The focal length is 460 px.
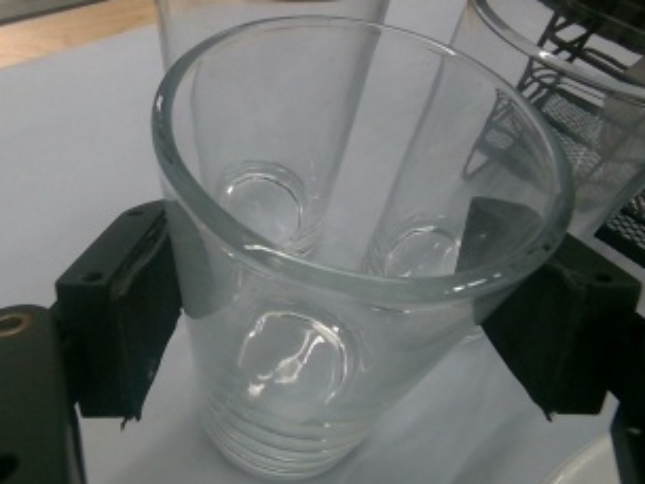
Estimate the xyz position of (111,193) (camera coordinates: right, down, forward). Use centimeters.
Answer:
(-9.1, -2.1, 19.1)

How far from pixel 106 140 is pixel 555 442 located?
220mm

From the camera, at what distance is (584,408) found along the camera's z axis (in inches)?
3.24

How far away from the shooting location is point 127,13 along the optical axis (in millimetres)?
319

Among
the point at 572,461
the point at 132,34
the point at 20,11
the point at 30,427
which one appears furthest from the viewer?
the point at 20,11

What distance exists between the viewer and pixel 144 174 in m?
0.200

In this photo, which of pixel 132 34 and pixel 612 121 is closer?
pixel 612 121

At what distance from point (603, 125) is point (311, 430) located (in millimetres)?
84

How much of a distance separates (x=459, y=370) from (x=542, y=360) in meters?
0.089

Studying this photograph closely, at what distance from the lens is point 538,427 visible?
0.528ft

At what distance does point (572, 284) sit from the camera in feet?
0.251

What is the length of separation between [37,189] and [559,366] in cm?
19.7

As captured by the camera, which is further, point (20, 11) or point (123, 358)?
point (20, 11)

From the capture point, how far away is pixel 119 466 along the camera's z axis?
0.425 ft

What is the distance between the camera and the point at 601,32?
133 millimetres

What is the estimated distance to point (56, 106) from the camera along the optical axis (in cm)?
21.9

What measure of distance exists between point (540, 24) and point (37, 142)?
0.206 meters

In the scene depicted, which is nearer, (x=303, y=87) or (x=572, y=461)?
(x=303, y=87)

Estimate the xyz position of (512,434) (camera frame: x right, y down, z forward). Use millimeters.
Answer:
(64, 65, 158)

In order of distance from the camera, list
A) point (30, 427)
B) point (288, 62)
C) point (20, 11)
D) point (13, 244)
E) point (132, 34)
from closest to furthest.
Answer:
point (30, 427) → point (288, 62) → point (13, 244) → point (132, 34) → point (20, 11)

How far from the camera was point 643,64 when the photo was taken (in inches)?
5.02

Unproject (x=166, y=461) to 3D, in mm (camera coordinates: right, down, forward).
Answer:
(-46, 65, 133)

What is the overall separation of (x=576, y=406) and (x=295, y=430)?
0.051 m
